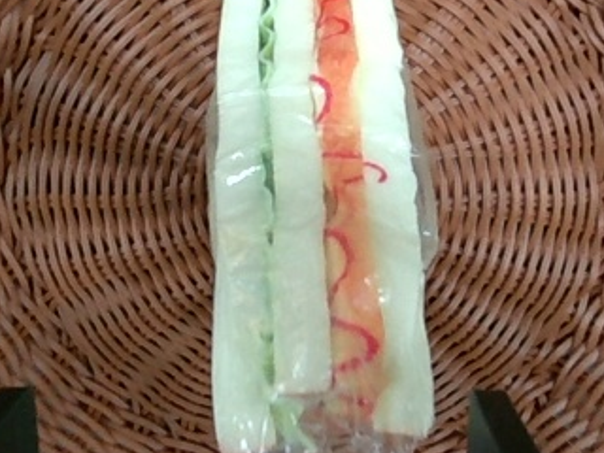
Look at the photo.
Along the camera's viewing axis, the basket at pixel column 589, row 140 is 251 millimeters out.
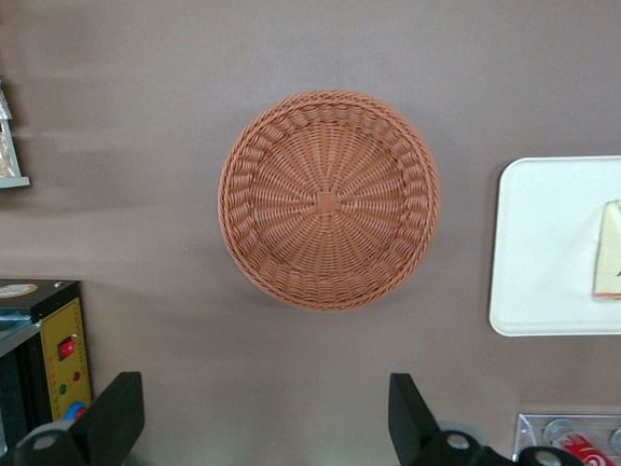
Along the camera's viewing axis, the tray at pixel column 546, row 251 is 618 millimeters out.
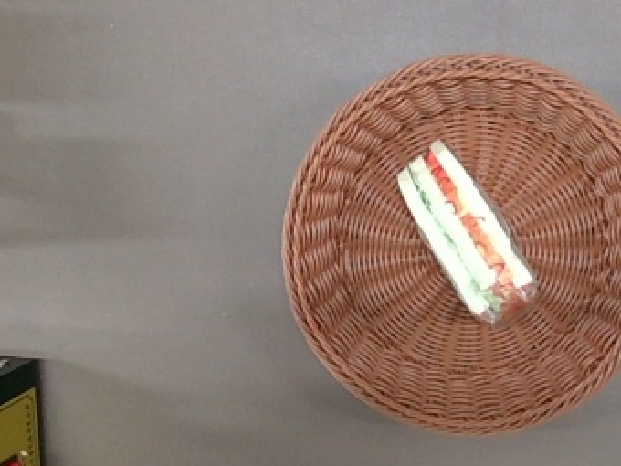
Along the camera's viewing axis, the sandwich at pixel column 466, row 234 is 488 millimeters out.
